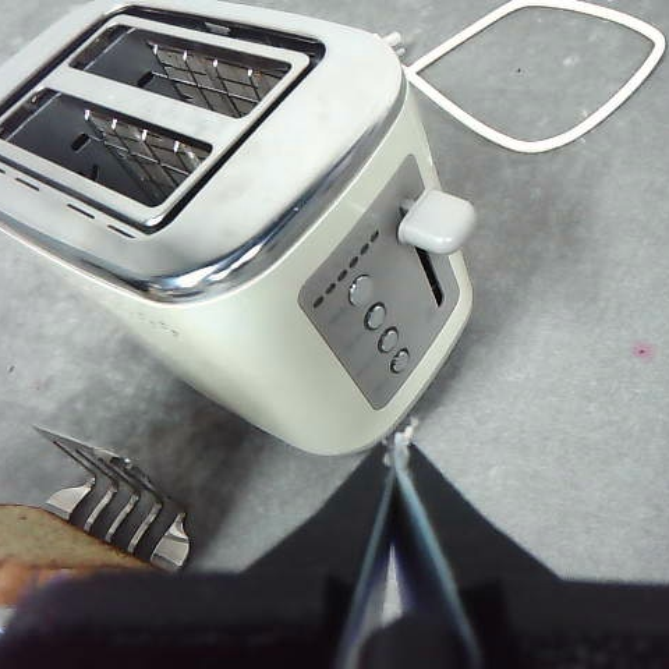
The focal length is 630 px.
**Is it wrong to say the toaster isn't to the left of the button at pixel (438,222)?
[A] no
[B] yes**
B

**If the arm picks up the button at pixel (438,222) and sets it down on the toaster, is its sideways motion in the image rightward?
[A] yes
[B] no**
B

